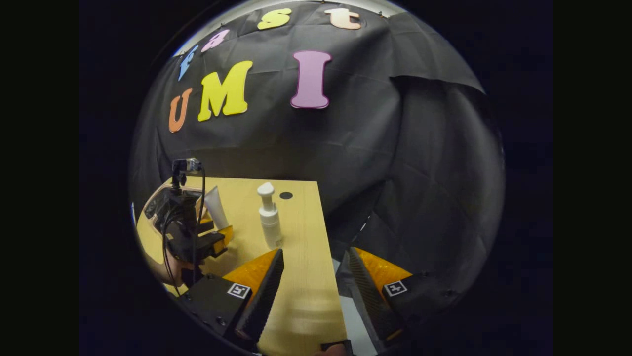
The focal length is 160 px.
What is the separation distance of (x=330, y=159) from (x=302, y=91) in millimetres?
398

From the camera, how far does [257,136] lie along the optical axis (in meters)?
0.694

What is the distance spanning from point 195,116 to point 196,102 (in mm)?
96

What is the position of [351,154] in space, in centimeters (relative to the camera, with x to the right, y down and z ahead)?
(18.7, -21.7, 76.3)

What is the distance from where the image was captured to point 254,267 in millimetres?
104

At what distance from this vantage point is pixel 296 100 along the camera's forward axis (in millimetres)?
609

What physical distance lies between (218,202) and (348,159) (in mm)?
620

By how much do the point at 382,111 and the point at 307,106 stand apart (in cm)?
35.9

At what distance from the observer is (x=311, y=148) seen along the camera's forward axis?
743 millimetres

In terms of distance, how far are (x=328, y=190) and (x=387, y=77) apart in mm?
756

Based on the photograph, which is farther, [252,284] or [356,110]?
[356,110]

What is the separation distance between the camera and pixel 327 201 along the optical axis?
904 millimetres

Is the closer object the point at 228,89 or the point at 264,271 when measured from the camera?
the point at 264,271

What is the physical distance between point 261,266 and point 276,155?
2.345ft

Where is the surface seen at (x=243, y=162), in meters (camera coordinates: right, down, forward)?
(-0.357, -0.177, 0.761)

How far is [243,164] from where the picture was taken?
0.768 meters

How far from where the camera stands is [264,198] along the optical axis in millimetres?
335

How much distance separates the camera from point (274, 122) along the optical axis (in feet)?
2.178

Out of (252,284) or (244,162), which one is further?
(244,162)

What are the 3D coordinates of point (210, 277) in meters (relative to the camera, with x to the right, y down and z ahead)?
(-0.064, 0.059, 0.071)

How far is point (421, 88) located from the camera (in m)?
0.450
